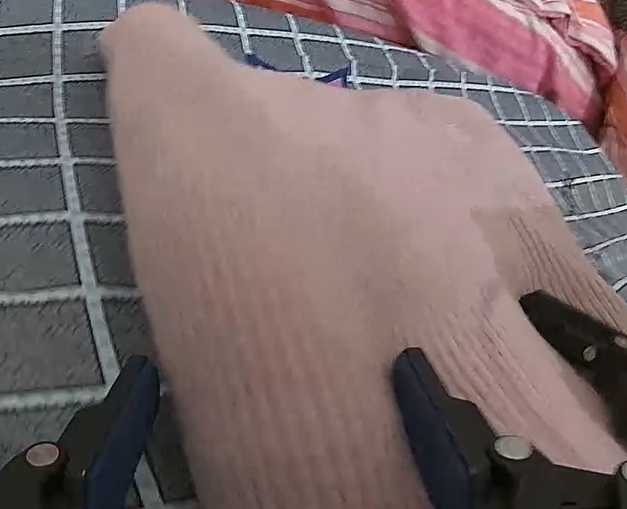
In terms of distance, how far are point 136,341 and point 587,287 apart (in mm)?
179

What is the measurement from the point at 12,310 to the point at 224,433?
0.259ft

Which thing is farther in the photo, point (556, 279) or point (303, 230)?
point (556, 279)

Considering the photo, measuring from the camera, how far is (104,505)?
0.067m

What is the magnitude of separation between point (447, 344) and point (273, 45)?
0.253 metres

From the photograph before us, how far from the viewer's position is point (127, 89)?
0.170 meters

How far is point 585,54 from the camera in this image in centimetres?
48.7

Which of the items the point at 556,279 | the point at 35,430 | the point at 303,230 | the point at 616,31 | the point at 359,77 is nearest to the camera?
the point at 35,430

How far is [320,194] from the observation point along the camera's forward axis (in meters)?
0.144

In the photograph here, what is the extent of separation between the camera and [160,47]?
190mm

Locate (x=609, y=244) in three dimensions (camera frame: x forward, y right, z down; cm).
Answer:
(33.5, 25.8, -0.8)

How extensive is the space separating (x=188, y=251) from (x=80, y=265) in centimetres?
4.9

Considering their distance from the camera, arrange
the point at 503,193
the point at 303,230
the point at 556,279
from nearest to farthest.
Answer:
the point at 303,230
the point at 556,279
the point at 503,193

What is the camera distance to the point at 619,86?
0.498m

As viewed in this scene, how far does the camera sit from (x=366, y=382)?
4.18 inches

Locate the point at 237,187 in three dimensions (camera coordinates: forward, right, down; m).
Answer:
(0.137, -0.023, -0.020)

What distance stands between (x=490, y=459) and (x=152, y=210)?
115 millimetres

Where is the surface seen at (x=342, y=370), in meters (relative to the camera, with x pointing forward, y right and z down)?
(0.107, 0.007, 0.028)

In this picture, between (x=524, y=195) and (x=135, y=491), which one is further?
(x=524, y=195)

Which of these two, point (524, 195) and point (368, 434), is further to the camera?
point (524, 195)

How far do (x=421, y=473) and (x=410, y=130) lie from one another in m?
0.174

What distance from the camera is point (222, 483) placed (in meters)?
0.094

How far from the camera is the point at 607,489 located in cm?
6.6
